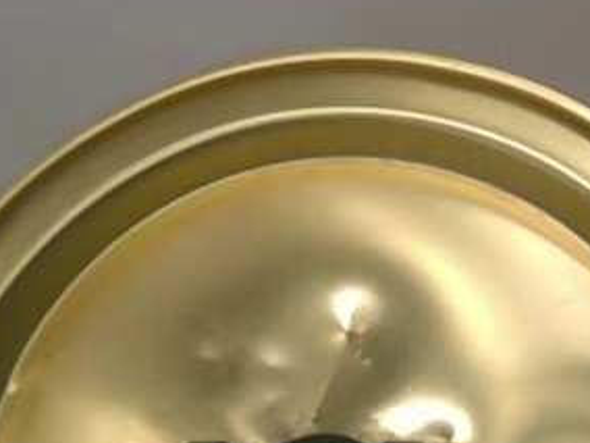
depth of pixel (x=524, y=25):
0.421 metres
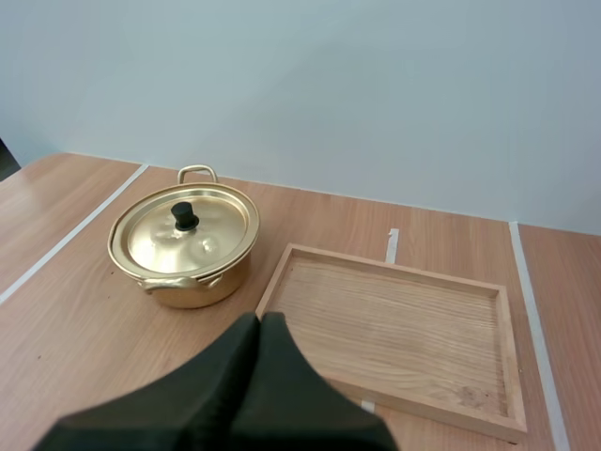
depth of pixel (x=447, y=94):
0.440 metres
